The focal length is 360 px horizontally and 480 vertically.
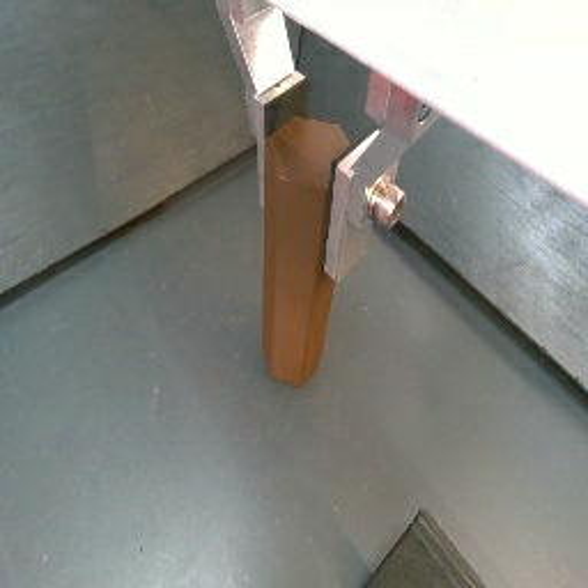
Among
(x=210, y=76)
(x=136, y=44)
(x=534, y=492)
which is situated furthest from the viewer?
(x=210, y=76)

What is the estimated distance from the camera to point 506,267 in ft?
0.69

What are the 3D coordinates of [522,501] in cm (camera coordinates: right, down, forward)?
(11.4, 7.5, 17.3)

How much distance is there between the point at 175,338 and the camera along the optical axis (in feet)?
0.66

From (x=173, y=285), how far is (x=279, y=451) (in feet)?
0.33

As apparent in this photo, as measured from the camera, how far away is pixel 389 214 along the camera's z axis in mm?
112

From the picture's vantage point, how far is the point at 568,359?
0.20m

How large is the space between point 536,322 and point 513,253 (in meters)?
0.03

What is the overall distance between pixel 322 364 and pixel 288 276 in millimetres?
63

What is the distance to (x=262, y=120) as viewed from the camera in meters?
0.13

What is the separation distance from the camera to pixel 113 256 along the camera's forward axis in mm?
228

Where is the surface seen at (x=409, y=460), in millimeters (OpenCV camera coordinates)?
(61, 61, 179)

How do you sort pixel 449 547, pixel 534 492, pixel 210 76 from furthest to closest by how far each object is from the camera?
pixel 210 76, pixel 534 492, pixel 449 547

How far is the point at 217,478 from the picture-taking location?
0.17m

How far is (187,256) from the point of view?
0.761ft

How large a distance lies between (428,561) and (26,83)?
0.26 meters

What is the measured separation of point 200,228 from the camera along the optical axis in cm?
24.4

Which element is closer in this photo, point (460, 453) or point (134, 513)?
point (134, 513)

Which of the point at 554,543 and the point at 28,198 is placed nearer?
the point at 554,543

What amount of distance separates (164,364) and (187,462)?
0.04m

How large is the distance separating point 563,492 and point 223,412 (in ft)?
0.56

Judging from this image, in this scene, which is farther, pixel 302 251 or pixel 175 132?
pixel 175 132

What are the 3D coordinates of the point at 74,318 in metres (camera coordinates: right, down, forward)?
(-0.121, 0.009, 0.204)
